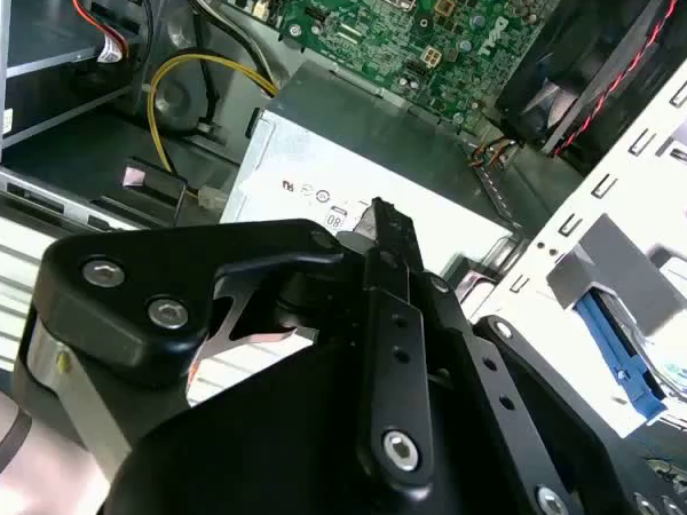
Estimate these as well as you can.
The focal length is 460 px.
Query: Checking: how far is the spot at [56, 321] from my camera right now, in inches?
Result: Depth: 3.0 in.
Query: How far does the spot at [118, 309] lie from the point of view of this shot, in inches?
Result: Looks like 2.9 in.
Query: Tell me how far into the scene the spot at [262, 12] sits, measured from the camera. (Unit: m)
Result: Looks like 0.290 m.
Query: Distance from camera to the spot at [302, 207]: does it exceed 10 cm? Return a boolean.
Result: True
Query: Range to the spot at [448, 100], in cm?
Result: Depth: 32.6 cm.
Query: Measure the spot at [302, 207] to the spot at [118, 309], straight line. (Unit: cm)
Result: 15.4 cm or so.
